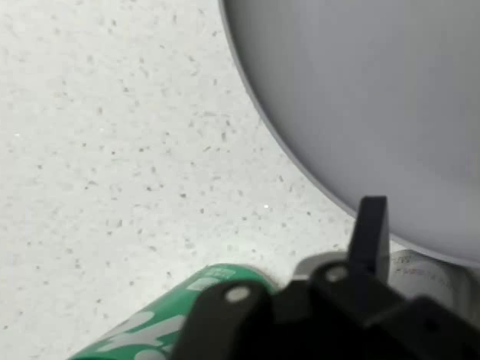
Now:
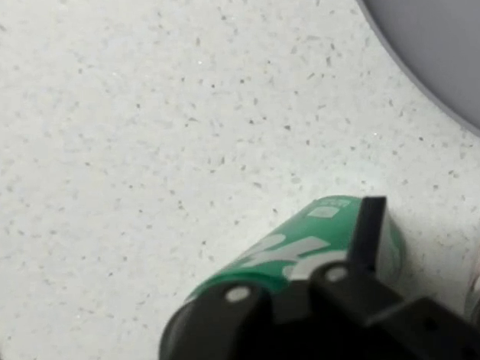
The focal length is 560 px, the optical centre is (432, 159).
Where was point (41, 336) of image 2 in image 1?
out of view
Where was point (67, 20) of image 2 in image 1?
out of view
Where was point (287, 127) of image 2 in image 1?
[182, 195]
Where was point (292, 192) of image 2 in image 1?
[186, 256]
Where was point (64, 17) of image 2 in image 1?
out of view
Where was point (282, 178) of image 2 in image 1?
[176, 243]
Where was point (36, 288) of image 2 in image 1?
out of view
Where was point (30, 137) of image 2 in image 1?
out of view
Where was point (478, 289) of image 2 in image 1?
out of view
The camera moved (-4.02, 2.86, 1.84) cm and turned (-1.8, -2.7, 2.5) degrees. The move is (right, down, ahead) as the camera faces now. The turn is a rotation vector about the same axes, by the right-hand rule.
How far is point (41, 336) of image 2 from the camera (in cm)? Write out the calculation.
In image 1: out of view, so can't triangulate
Depth by eye ≈ 30.1 cm
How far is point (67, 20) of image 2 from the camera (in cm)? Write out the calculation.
In image 1: out of view, so can't triangulate
Depth by eye ≈ 26.3 cm
